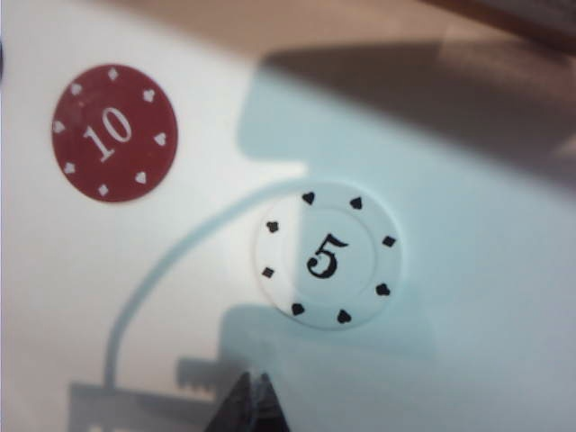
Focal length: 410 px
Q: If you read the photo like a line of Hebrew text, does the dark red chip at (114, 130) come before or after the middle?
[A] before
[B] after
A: [B] after
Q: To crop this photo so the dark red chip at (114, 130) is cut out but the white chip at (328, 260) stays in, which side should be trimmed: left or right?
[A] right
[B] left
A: [B] left
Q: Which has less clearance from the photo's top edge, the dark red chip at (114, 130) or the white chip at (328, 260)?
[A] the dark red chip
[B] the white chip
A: [A] the dark red chip
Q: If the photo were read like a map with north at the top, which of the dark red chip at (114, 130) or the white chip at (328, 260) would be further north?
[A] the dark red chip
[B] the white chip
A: [A] the dark red chip
